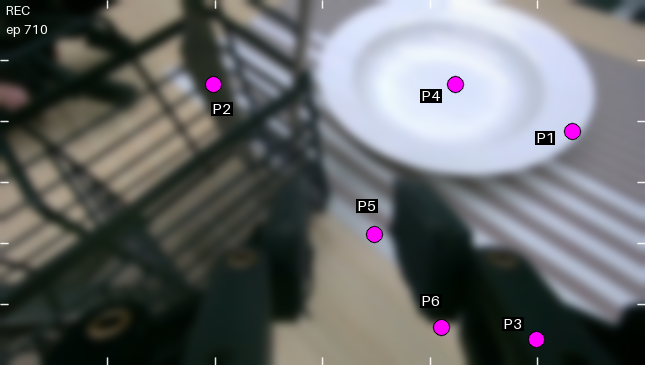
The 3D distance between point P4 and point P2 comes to 8 inches.
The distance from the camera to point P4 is 12 inches.
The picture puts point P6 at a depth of 8 inches.
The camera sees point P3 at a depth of 2 inches.
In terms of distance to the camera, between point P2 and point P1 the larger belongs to point P1.
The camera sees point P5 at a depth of 9 inches.
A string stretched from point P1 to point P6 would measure 6 inches.
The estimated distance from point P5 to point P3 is 7 inches.
